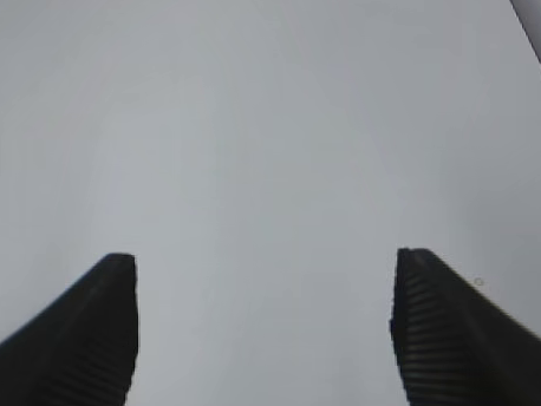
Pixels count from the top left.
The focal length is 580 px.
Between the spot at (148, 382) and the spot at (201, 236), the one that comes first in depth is the spot at (148, 382).
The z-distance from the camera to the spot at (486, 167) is 0.45 m.
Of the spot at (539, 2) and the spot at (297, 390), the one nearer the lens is the spot at (297, 390).
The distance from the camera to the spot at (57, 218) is 0.40 m.
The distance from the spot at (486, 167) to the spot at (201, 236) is 0.23 m.
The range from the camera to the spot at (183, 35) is 0.50 m.
